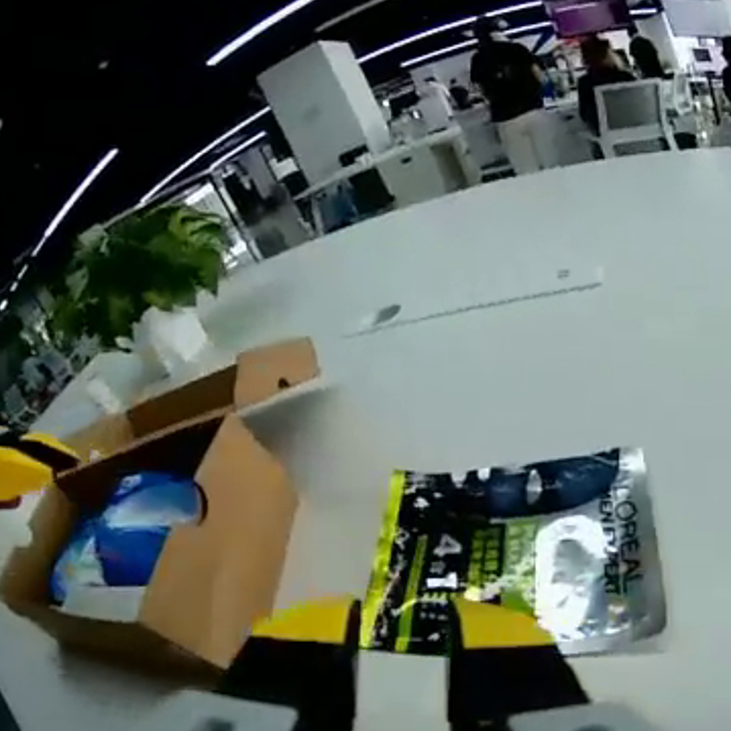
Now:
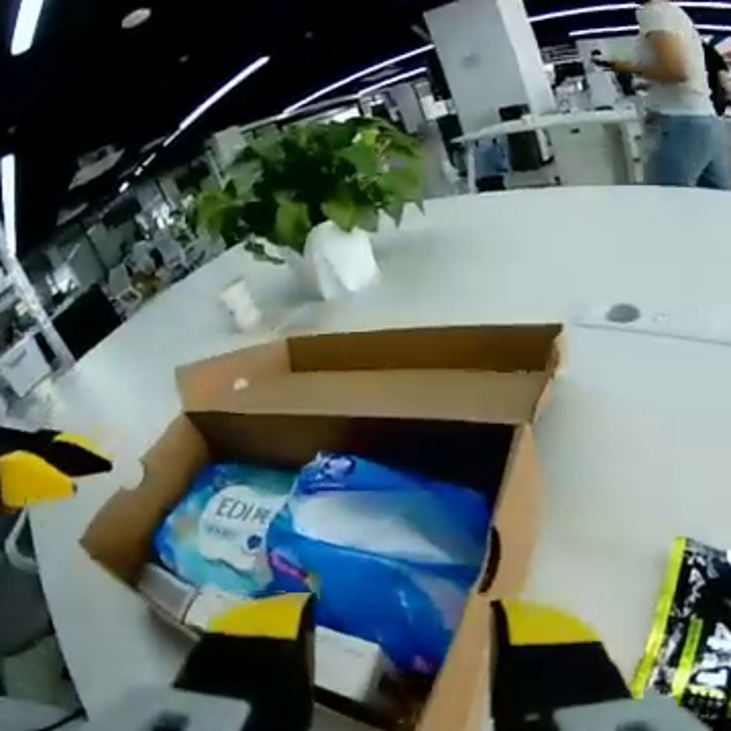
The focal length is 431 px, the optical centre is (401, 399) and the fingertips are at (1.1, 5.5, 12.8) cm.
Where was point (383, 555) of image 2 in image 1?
[154, 527]
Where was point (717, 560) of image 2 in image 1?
[441, 482]
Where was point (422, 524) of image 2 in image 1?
[178, 501]
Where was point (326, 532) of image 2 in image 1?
[123, 524]
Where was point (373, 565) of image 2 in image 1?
[147, 535]
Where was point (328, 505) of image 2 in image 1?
[125, 507]
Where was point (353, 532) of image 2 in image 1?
[138, 519]
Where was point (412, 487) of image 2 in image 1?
[174, 480]
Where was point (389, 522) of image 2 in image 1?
[159, 505]
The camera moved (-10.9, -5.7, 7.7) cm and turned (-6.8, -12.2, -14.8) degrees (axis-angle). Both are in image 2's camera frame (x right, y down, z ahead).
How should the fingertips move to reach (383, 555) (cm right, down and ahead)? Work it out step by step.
Same point in image 1: (154, 527)
Lens distortion: large, but it has little effect on this depth
With the camera's turn undone = (154, 527) rotated by (6.8, 12.2, 14.8) degrees = (252, 416)
Parallax in y = 416 - 555 = -139 px
Pixels from centre = 416 - 399 = 17 px
Depth = (focal length * move down - pixels from centre * move ahead) / parallax = (431 * (-5.7) - 17 * 7.7) / (-139) = (-2456.7 - 130.9) / (-139) = -2587.6 / (-139) = 18.6 cm
Right of the camera ~ -0.8 cm
Down from the camera ~ 7.0 cm
Offset = (right, down, depth) - fingertips = (-0.8, 7.0, 18.6) - (1.1, 5.5, 12.8) = (-1.9, 1.5, 5.8) cm
Is that point where the fingertips would close? no
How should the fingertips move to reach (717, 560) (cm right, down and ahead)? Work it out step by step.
Same point in image 1: (441, 482)
Lens distortion: too large to triangulate
Depth ~ 18.1 cm
Right of the camera ~ 17.7 cm
Down from the camera ~ 9.0 cm
Offset = (right, down, depth) - fingertips = (17.7, 9.0, 18.1) - (1.1, 5.5, 12.8) = (16.6, 3.5, 5.3) cm
Is that point where the fingertips would close? no
